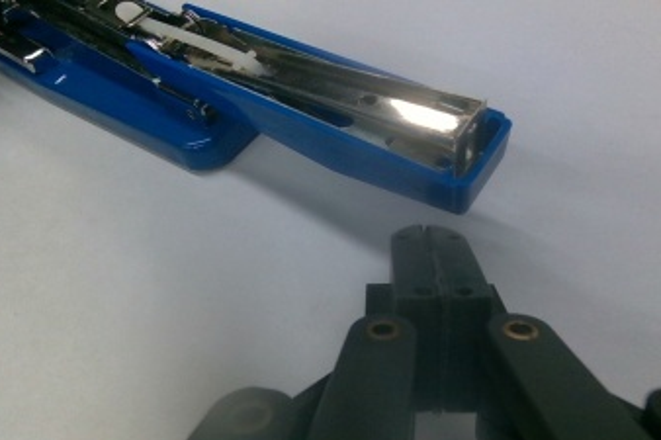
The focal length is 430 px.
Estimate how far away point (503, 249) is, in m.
0.119
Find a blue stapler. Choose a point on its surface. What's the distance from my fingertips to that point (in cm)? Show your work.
Where the fingertips would meet: at (420, 258), depth ≈ 11.2 cm
Blue stapler: at (184, 79), depth ≈ 12.5 cm
Ahead = object depth - fingertip depth = 12.5 - 11.2 = 1.3 cm
Right of the fingertips ≈ -6.8 cm
Down from the fingertips ≈ -5.2 cm
Distance = √(ahead² + right² + down²) = √(1.3² + (-6.8)² + (-5.2)²) = 8.7 cm
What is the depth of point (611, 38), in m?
0.163
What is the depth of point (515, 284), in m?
0.114
